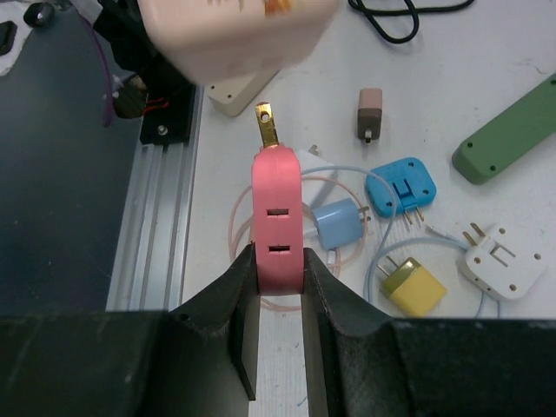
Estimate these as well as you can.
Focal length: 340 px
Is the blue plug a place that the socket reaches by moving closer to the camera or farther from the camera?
Farther
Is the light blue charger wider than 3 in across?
Nope
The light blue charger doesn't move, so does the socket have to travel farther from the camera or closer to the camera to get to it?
Farther
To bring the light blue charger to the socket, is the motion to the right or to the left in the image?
Left
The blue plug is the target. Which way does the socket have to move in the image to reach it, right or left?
Right
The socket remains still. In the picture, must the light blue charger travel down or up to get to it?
Up
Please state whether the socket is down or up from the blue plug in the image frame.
Up
